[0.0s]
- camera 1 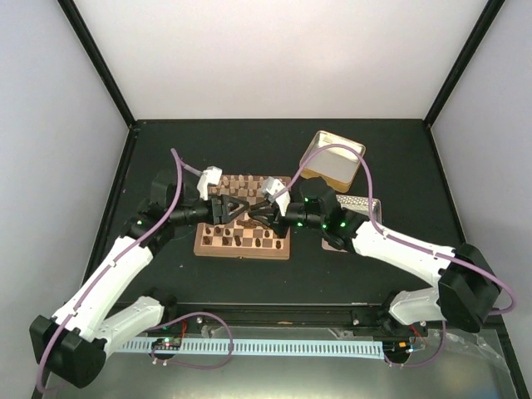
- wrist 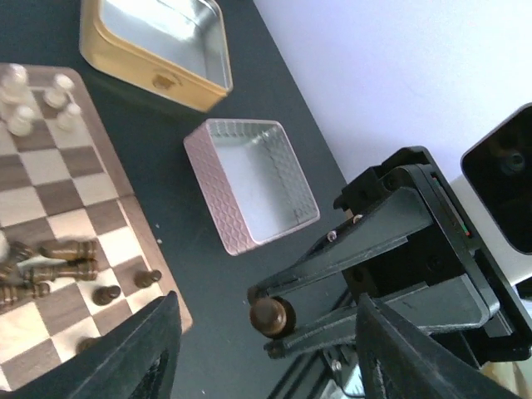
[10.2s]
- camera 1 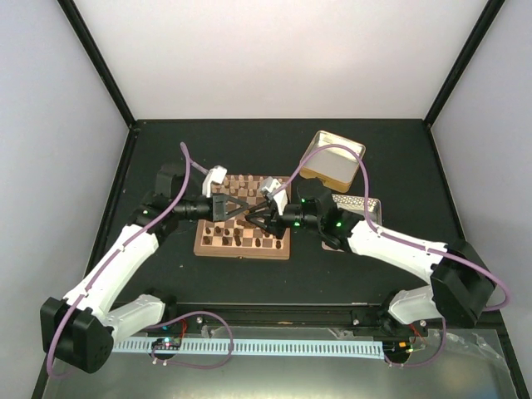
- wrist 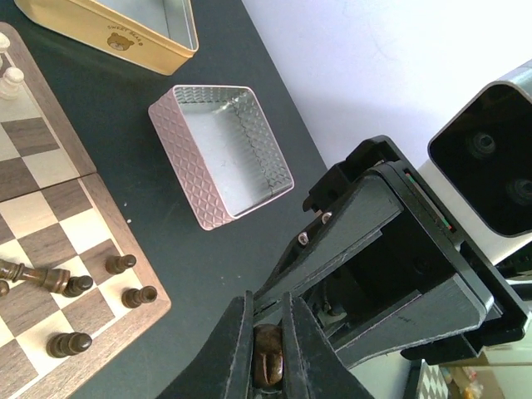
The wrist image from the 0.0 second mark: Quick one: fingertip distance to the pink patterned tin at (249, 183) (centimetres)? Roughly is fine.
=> 42 cm
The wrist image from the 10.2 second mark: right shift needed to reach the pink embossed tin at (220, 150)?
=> no
